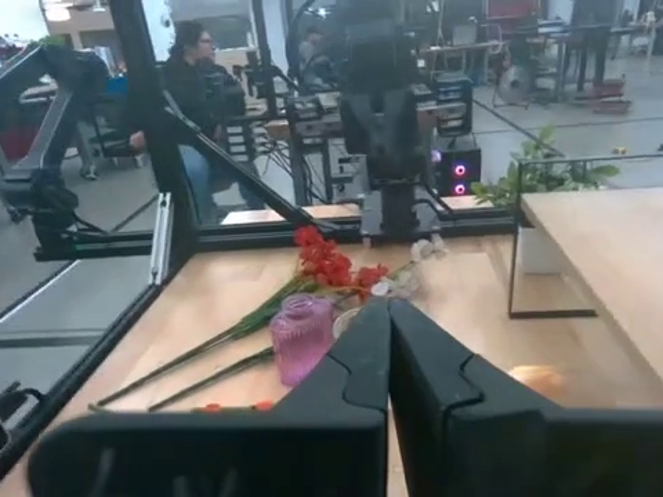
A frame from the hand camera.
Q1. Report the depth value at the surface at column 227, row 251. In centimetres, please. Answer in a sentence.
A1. Measured from the camera, the surface at column 227, row 251 is 74.1 cm away.

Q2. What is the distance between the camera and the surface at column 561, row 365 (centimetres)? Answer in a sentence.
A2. From where the picture was taken, the surface at column 561, row 365 is about 42.0 cm away.

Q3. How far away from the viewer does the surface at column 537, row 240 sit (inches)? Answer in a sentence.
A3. From the viewpoint of this photo, the surface at column 537, row 240 is 21.2 in away.

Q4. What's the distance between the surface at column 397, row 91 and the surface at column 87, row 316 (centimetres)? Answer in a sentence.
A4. The actual distance between the surface at column 397, row 91 and the surface at column 87, row 316 is close to 211.2 cm.

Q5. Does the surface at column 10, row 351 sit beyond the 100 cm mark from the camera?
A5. Yes

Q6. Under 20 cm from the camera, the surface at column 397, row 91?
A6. No

